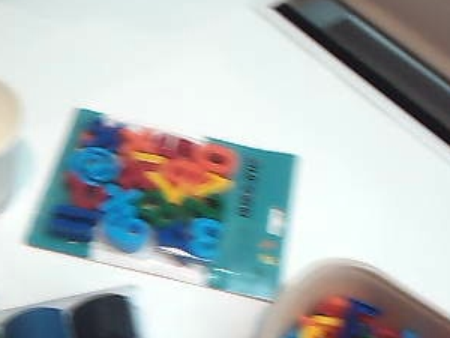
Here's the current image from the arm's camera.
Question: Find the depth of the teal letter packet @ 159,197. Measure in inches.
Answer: I'd estimate 19.1 inches.

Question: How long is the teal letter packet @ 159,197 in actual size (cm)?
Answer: I'd guess 17.4 centimeters.

